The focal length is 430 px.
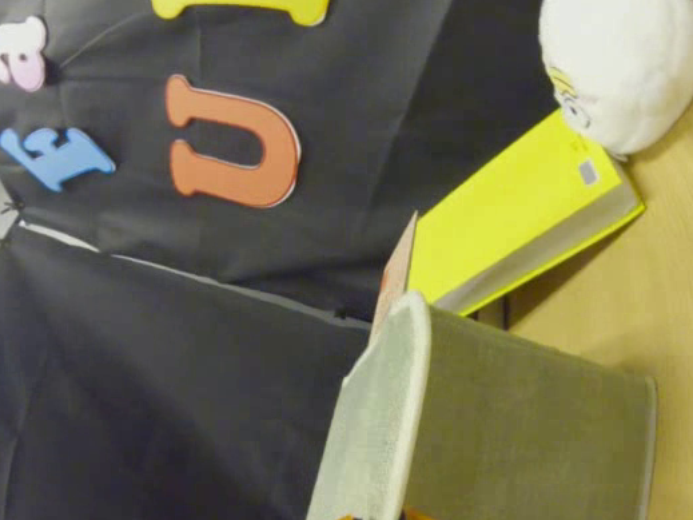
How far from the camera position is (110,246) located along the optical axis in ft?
3.64

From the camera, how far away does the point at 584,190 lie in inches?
11.23

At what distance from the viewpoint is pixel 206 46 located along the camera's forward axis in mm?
585

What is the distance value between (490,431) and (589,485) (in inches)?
2.56

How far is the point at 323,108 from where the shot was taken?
649 millimetres

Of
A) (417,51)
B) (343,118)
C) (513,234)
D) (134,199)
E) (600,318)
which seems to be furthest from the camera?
(134,199)

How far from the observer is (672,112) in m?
0.21

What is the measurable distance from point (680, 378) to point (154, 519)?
1.11m

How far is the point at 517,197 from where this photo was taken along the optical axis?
0.36 meters

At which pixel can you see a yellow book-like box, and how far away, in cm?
[521,223], 33.8 cm

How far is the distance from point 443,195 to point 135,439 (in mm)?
940

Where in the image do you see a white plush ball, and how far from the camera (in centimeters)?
(624,54), 20.1 centimeters

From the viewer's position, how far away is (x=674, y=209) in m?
0.23

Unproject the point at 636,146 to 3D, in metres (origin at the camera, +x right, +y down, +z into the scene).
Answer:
(0.213, -0.112, 0.263)

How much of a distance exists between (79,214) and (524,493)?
4.065 ft

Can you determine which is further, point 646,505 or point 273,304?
point 273,304

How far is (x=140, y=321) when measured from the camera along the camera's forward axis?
100.8cm

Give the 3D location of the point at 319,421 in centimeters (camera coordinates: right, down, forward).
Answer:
(-6.6, 42.0, 92.2)

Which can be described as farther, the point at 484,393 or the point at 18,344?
the point at 18,344
